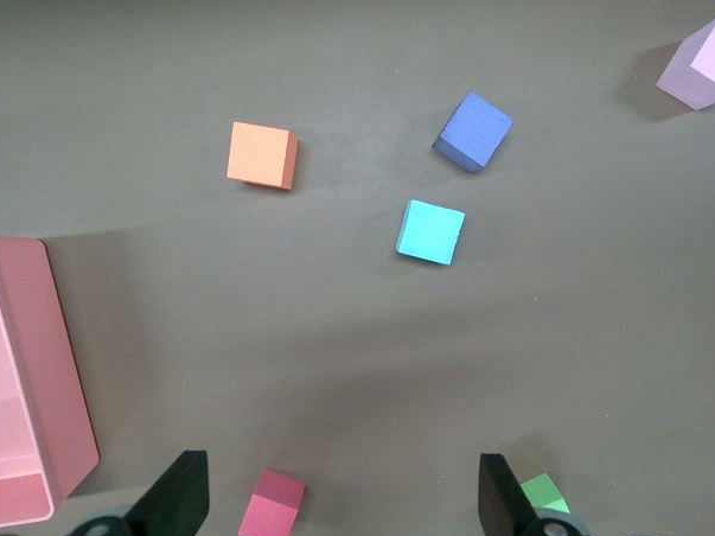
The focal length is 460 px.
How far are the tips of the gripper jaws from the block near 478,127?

~415 mm

